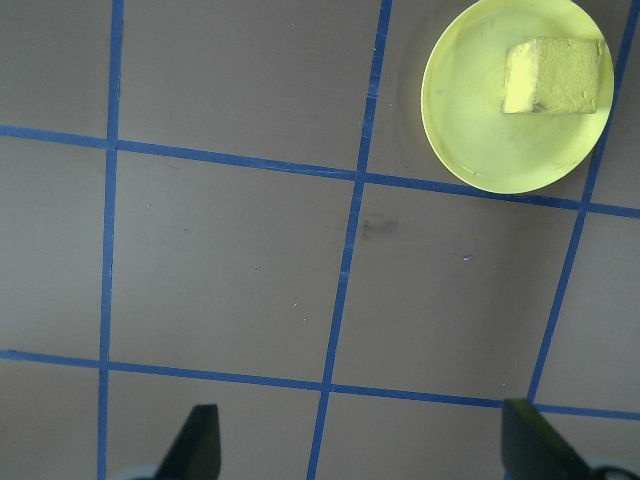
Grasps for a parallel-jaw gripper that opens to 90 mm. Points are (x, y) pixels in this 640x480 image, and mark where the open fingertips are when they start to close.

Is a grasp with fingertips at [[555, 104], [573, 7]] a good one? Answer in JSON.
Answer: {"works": false, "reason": "finger_hits_object"}

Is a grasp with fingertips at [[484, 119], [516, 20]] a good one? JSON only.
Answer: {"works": false, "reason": "slips"}

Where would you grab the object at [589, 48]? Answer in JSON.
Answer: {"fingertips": [[540, 125], [547, 29]]}

